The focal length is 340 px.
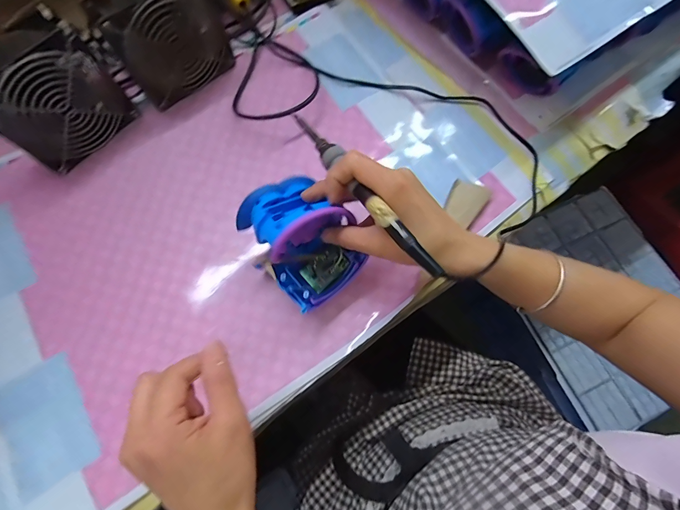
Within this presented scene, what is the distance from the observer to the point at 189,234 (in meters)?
0.382

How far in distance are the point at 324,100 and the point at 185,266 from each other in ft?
0.862

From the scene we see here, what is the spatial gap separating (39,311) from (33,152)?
0.545ft

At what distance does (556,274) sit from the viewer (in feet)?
0.976

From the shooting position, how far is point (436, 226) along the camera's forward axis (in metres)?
0.267

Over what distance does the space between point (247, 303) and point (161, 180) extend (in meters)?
0.181

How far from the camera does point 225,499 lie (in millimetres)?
208

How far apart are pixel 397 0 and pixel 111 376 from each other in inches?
22.93

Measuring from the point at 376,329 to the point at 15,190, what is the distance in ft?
1.427

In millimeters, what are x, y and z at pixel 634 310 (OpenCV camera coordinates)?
(259, 49, 300)

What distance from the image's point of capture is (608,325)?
1.022 ft

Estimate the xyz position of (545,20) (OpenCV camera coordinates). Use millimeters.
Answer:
(209, -238, 347)

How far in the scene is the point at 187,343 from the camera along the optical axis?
33.6 centimetres

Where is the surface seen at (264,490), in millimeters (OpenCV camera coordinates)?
(-155, 485, 701)

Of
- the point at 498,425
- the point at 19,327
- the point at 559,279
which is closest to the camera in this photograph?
the point at 559,279

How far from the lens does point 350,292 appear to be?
35.9 cm

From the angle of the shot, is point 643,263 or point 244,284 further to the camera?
point 643,263

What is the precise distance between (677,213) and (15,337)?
1.468 metres

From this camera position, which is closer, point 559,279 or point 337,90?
point 559,279

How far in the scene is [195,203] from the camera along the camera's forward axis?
0.391 metres

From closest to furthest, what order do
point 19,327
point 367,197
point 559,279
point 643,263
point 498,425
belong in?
point 367,197
point 559,279
point 19,327
point 498,425
point 643,263

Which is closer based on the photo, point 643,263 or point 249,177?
point 249,177

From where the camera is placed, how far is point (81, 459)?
30.7 cm
